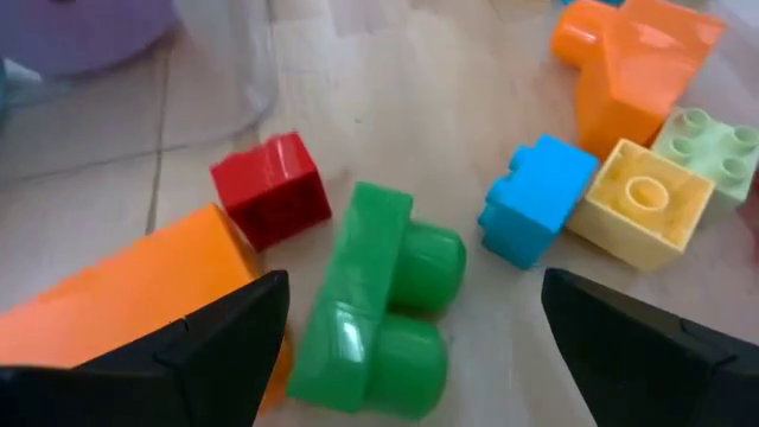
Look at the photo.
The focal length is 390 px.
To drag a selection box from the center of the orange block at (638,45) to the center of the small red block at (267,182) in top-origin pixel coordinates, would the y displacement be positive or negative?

positive

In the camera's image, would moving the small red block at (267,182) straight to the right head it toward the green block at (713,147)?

yes

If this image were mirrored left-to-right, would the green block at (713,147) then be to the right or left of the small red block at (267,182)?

left

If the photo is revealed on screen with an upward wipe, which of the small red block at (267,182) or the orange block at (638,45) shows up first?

the small red block

